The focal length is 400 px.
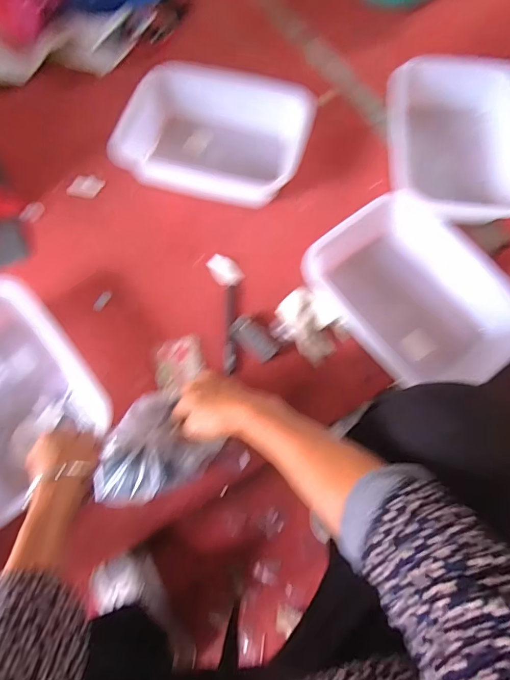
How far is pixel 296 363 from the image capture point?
596 mm

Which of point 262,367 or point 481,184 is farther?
point 481,184

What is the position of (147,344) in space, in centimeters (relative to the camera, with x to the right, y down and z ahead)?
(-16.8, 0.7, 62.0)

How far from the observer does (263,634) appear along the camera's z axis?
25.14 inches

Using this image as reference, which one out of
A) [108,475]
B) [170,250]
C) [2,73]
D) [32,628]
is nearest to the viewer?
[32,628]

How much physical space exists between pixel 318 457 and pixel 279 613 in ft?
1.544

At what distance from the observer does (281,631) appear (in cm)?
63.6

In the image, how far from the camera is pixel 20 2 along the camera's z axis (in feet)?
2.483

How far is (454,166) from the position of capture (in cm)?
70.2

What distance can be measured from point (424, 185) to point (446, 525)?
0.651 m

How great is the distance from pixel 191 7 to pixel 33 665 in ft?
3.476

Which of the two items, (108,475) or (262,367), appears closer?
(108,475)

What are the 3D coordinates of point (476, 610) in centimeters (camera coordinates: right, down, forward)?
(11.0, 13.5, 19.8)

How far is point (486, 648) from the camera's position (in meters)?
0.181

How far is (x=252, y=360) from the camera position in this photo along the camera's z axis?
0.591 m

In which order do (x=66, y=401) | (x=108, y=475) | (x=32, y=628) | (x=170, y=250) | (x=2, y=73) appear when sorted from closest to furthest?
(x=32, y=628)
(x=108, y=475)
(x=66, y=401)
(x=170, y=250)
(x=2, y=73)

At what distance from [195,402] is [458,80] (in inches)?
26.70

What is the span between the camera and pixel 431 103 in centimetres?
67.4

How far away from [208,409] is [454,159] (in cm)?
62.6

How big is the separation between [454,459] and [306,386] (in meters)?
0.305

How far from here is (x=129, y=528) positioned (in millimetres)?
589

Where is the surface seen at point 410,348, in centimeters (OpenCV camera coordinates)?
(23.9, 1.4, 61.0)

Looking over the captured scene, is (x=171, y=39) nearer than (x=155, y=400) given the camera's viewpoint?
No
